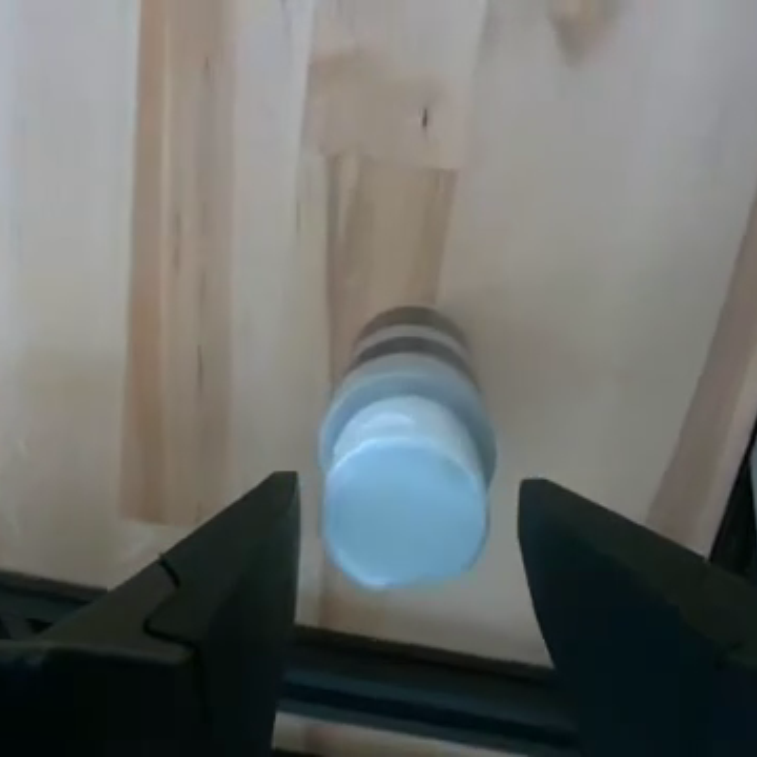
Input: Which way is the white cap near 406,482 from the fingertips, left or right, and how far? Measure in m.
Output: Left: 0.001 m
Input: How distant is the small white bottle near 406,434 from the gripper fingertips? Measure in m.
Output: 0.012 m
